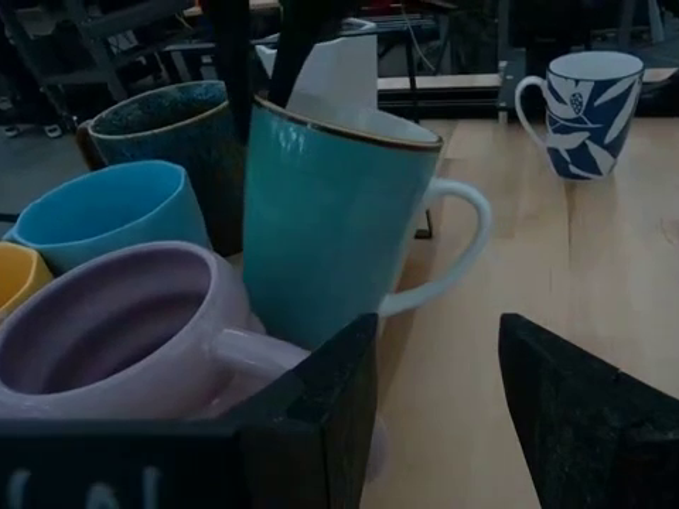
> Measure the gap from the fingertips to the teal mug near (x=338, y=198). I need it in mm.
It's 97 mm.
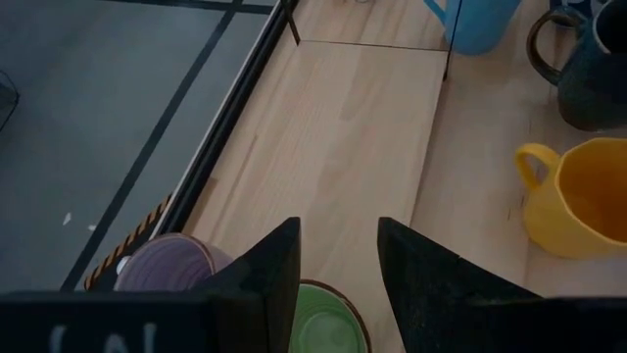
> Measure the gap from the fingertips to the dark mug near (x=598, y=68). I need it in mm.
It's 314 mm.
